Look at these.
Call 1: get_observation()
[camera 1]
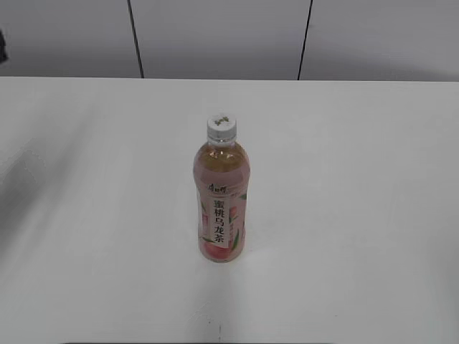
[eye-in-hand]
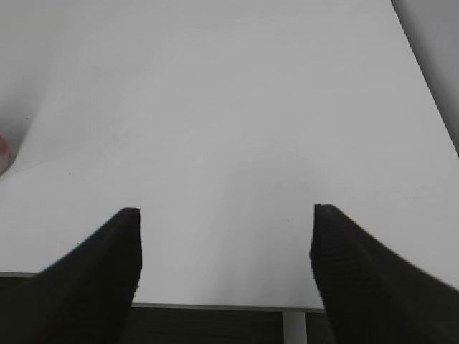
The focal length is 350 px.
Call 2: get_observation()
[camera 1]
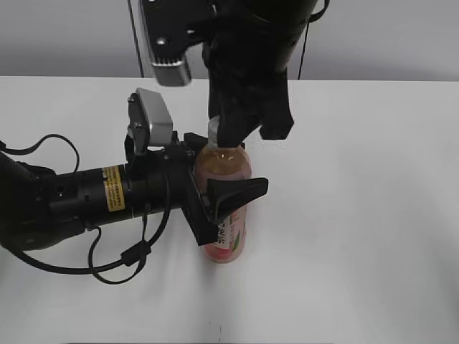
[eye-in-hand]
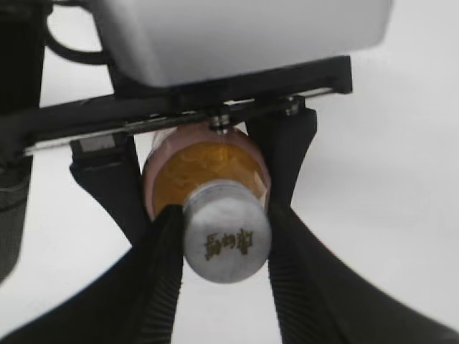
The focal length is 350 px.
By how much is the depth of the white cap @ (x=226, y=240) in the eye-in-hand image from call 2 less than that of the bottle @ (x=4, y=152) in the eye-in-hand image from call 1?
0.308 meters

